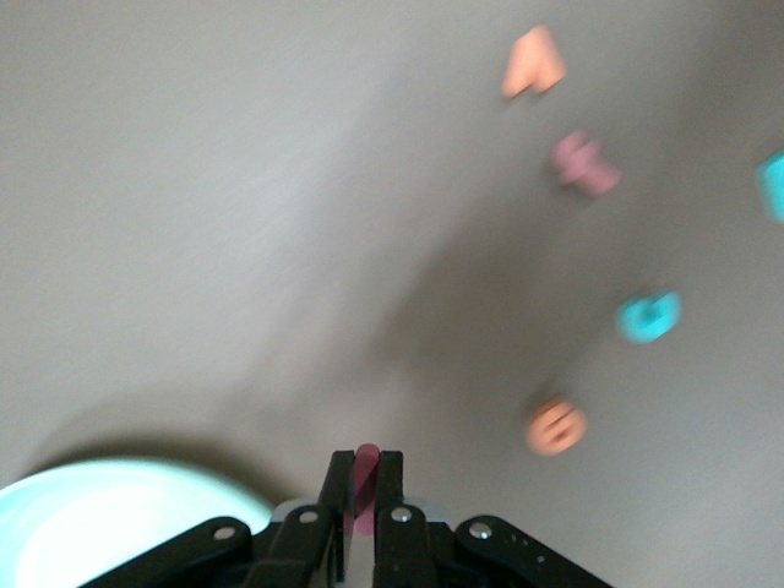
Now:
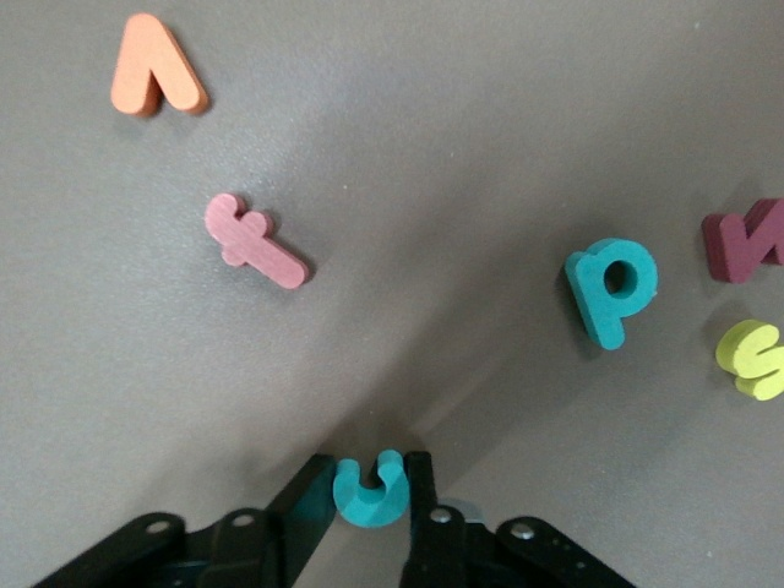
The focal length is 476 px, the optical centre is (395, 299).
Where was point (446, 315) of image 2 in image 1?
[686, 203]
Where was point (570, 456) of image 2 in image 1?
[759, 291]
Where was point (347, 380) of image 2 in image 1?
[626, 248]
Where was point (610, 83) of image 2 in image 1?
out of view
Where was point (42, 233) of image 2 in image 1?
[453, 168]
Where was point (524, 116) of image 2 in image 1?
[739, 73]
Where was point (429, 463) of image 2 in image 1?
on the gripper
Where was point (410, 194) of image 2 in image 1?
[668, 128]
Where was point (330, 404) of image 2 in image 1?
[615, 265]
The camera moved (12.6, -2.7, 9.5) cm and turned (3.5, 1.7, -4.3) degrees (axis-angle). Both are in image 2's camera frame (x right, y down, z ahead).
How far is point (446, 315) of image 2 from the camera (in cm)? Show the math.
Match in image 1: (686, 203)
Lens distortion: small
Corrected for the turn = (686, 203) rotated by (-3.5, -1.7, 4.3) degrees = (670, 255)
Parallax in x = 670 - 446 = 224 px
Pixels from centre = 670 - 395 = 275 px
Depth = (focal length * move right - pixels from centre * move ahead) / parallax = (476 * 12.6 - 275 * 9.5) / 224 = (5997.6 - 2612.5) / 224 = 3385.1 / 224 = 15.1 cm
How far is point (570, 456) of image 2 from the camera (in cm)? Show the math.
Match in image 1: (759, 291)
Lens distortion: small
Corrected for the turn = (759, 291) rotated by (-3.5, -1.7, 4.3) degrees = (737, 346)
Parallax in x = 737 - 570 = 167 px
Pixels from centre = 737 - 395 = 342 px
Depth = (focal length * move right - pixels from centre * move ahead) / parallax = (476 * 12.6 - 342 * 9.5) / 167 = (5997.6 - 3249) / 167 = 2748.6 / 167 = 16.5 cm
